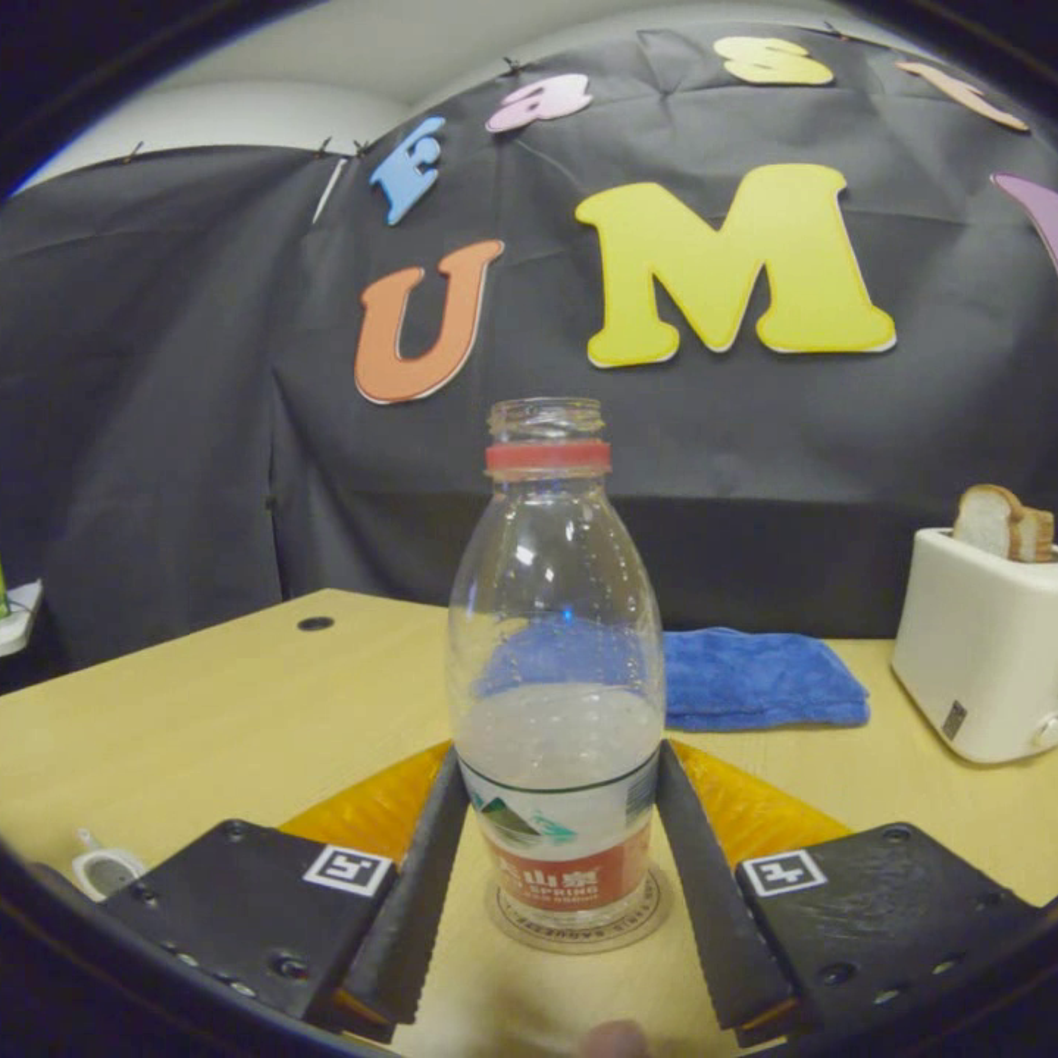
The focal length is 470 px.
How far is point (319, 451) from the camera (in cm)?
82.5
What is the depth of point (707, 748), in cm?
32.8
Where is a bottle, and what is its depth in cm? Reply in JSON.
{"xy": [556, 629], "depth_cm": 9.8}
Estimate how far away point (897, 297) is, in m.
0.346
